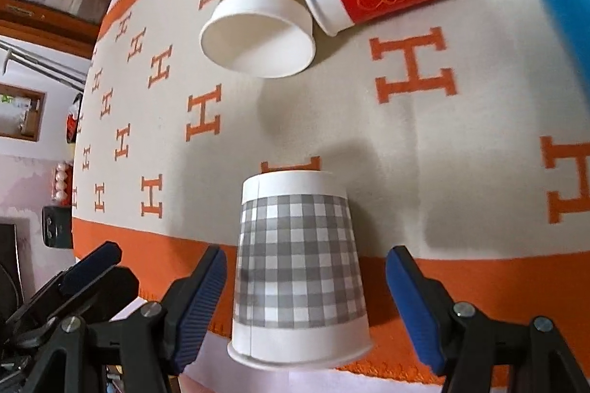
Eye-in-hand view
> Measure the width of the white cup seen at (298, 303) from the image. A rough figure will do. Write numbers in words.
five centimetres
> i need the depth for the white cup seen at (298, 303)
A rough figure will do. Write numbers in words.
eleven centimetres
